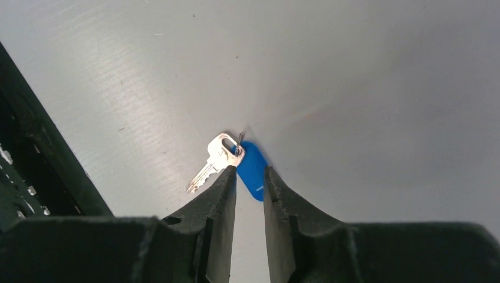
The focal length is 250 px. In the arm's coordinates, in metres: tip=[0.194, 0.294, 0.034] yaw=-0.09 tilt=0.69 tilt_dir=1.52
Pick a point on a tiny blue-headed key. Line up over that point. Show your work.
Tiny blue-headed key: at (250, 168)
Going straight down, the gripper lands at: (250, 156)
Offset right in the picture ≈ 0.000 m
Offset up in the picture ≈ -0.008 m
Picture right, in the arm's axes = (cos(yaw), sin(yaw)) = (cos(-0.09), sin(-0.09)) = (0.996, -0.090)
Picture up, in the arm's axes = (-sin(yaw), cos(yaw)) = (0.090, 0.996)
Move = offset right * picture right + offset up * picture up = 0.000 * (0.996, -0.090) + (-0.008) * (0.090, 0.996) = (-0.001, -0.008) m
Target = tip + move = (0.194, 0.294) + (-0.001, -0.008) = (0.193, 0.286) m
Distance to move = sqrt((-0.001)^2 + (-0.008)^2) = 0.008 m
Lined up to begin with (within 0.02 m)? 0.008 < 0.02, so yes
